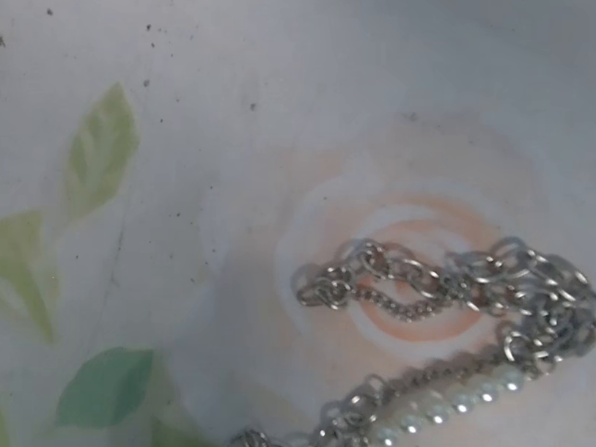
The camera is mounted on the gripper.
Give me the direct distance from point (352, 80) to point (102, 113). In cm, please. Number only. 5.7
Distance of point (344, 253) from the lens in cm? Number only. 11.5
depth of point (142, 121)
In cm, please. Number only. 10.9
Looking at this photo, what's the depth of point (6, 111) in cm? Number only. 10.5
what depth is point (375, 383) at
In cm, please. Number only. 11.4
